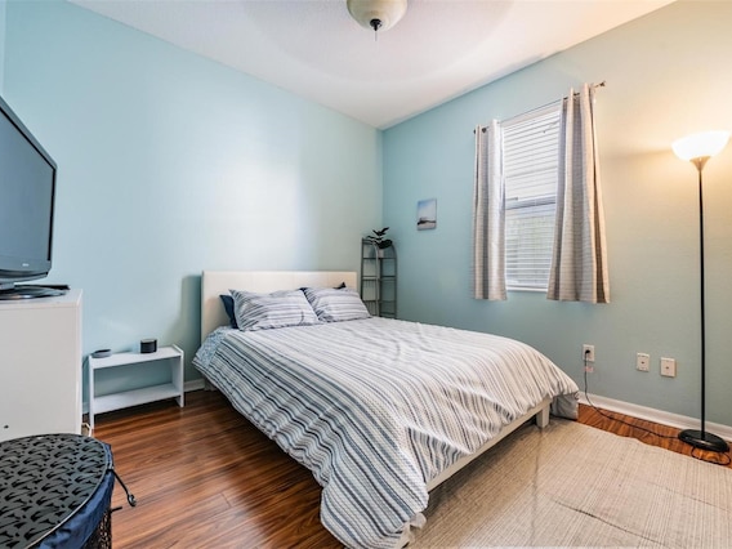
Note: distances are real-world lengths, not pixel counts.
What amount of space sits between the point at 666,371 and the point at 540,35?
2.48 m

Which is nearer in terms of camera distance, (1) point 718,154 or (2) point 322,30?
(1) point 718,154

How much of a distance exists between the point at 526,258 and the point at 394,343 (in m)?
1.49

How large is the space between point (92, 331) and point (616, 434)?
136 inches

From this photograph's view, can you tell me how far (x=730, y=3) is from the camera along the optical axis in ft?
6.10

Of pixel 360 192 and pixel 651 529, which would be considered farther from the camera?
pixel 360 192

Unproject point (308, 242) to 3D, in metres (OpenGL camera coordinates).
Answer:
(-0.59, 0.33, -3.48)

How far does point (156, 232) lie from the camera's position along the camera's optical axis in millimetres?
2607

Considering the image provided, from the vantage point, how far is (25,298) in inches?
44.2

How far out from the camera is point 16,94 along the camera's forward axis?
211cm

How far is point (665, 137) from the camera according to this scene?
6.86 feet

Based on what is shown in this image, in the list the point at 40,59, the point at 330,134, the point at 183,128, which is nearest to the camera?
the point at 40,59

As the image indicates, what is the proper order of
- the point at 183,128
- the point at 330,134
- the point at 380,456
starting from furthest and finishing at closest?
the point at 330,134 → the point at 183,128 → the point at 380,456

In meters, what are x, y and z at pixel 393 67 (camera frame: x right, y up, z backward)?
(0.24, 1.75, -2.81)

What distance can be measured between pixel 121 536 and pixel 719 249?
10.7 feet

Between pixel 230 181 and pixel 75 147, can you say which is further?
pixel 230 181

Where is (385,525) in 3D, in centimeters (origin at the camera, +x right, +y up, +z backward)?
(7, -80, -106)

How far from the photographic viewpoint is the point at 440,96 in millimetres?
3255

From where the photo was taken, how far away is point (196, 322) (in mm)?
2825

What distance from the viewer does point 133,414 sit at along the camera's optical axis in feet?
7.71

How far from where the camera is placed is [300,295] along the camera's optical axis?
9.65 feet

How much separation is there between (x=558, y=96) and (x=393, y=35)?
4.47ft

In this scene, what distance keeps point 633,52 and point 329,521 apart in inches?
128
